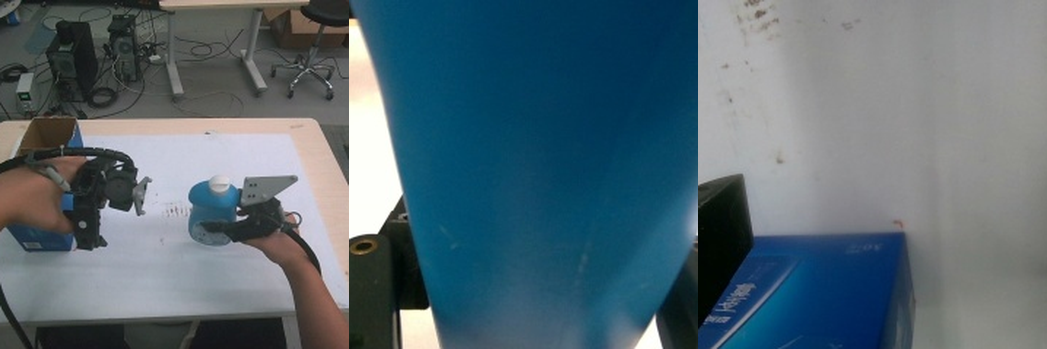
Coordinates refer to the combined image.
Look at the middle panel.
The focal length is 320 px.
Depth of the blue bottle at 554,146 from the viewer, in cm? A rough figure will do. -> 4 centimetres
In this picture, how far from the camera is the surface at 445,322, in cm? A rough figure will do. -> 7 centimetres
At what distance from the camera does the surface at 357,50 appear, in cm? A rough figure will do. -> 41 centimetres
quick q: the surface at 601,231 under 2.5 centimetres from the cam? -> No
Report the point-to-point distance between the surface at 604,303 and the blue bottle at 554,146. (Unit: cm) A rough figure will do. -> 4 centimetres
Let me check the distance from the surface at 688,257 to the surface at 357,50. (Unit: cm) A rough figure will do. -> 47 centimetres
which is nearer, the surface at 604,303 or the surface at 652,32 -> The surface at 652,32
